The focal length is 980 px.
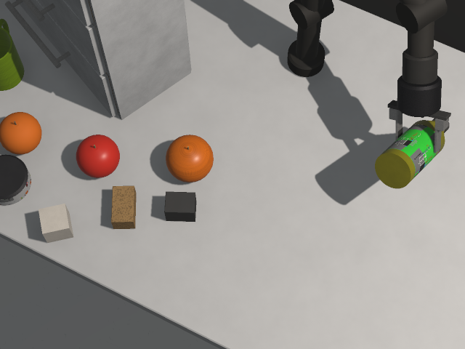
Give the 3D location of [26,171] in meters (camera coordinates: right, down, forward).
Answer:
(-0.358, -0.006, 1.698)

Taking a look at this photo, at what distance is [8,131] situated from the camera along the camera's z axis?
1692mm

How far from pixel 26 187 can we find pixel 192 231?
0.300m

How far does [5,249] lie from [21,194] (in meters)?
0.787

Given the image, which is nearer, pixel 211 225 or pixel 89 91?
pixel 211 225

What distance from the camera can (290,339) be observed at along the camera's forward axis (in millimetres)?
1607

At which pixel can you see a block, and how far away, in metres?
(56,223), 1.645 metres

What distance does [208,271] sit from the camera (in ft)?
5.431

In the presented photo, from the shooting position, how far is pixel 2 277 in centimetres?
241.1

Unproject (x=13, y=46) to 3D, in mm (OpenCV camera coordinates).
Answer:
(-388, -227, 1731)

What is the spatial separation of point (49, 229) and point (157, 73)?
0.332 metres

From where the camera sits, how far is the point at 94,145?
1664mm

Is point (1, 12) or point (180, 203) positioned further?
point (1, 12)

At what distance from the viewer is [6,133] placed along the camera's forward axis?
169.3 cm

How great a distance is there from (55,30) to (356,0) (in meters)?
0.655

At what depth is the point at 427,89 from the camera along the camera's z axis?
1.505 meters

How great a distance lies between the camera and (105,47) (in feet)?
5.068
